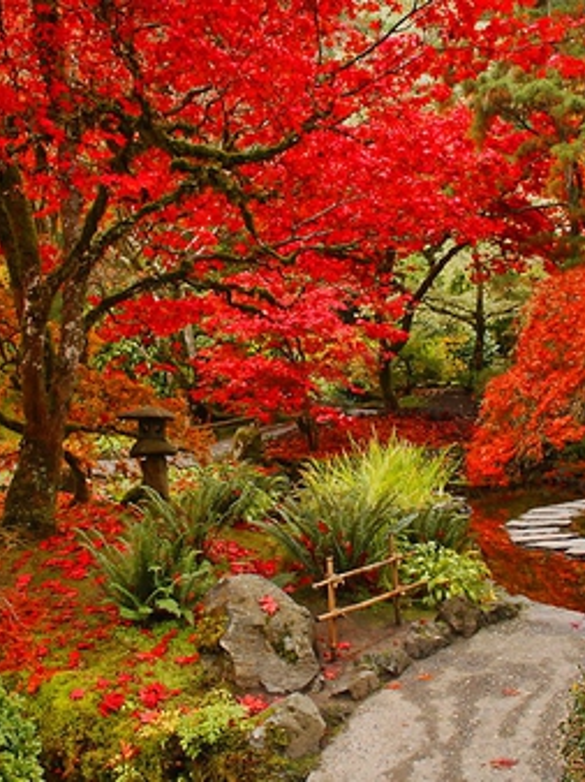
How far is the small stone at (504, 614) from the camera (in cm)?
566.8
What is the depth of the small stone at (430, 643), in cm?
521.1
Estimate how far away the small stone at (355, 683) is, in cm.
460.5
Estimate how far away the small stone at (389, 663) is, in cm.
486.7
